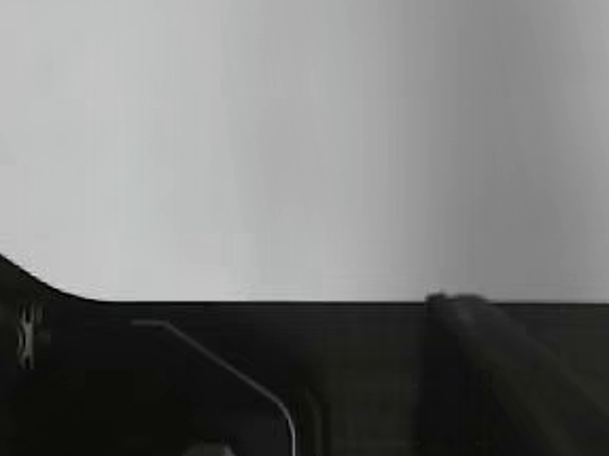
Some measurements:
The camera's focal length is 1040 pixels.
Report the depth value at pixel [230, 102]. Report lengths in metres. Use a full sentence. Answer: In camera coordinates, pixel [230, 102] has a depth of 0.319 m.
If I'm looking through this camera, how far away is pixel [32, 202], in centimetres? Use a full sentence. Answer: The camera sees pixel [32, 202] at a depth of 32.3 cm.
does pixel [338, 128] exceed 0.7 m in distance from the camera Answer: no
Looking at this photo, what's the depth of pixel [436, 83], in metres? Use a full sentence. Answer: The z-distance from the camera to pixel [436, 83] is 0.316 m.
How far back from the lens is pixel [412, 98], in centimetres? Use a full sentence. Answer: Pixel [412, 98] lies at roughly 31.6 cm from the camera.
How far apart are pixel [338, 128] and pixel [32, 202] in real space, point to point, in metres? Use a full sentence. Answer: The 3D distance between pixel [338, 128] and pixel [32, 202] comes to 0.099 m.
